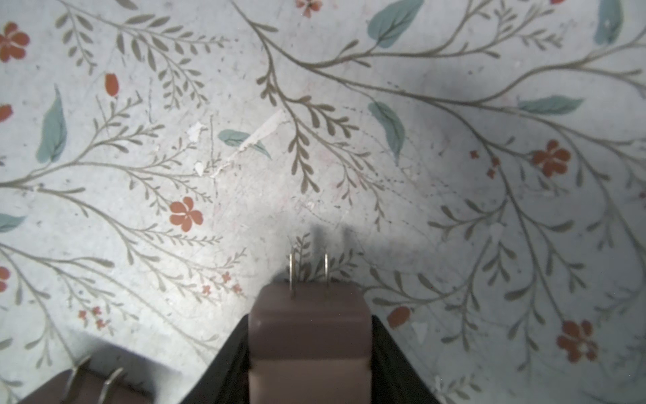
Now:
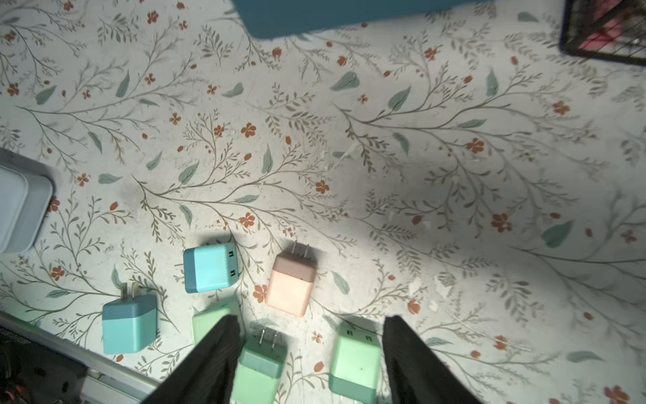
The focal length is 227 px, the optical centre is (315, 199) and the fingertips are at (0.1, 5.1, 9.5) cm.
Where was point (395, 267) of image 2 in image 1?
out of view
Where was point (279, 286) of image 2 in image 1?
out of view
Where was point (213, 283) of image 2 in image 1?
out of view
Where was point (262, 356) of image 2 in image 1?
out of view
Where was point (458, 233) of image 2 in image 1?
[485, 357]
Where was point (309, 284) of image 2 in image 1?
out of view
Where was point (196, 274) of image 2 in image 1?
out of view
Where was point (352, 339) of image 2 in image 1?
out of view
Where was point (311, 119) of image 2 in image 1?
[175, 36]
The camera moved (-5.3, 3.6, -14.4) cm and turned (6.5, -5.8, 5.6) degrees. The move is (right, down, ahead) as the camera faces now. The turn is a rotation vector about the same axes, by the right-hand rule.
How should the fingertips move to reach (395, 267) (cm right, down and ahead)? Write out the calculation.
Same point in image 1: out of view, so can't triangulate
Estimated depth ≈ 23.1 cm
Right of the camera ≈ 8.1 cm
Down from the camera ≈ 6.4 cm
From the fingertips = (right, down, depth) - fingertips = (8.1, 6.4, 23.1) - (0.1, 5.1, 9.5) = (8.0, 1.3, 13.6) cm
Would the fingertips close on that exact spot? no
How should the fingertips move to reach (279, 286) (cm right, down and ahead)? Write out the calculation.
Same point in image 1: out of view, so can't triangulate
Estimated depth ≈ 21.3 cm
Right of the camera ≈ -3.4 cm
Down from the camera ≈ 7.6 cm
From the fingertips = (right, down, depth) - fingertips = (-3.4, 7.6, 21.3) - (0.1, 5.1, 9.5) = (-3.5, 2.5, 11.8) cm
Would the fingertips close on that exact spot? no
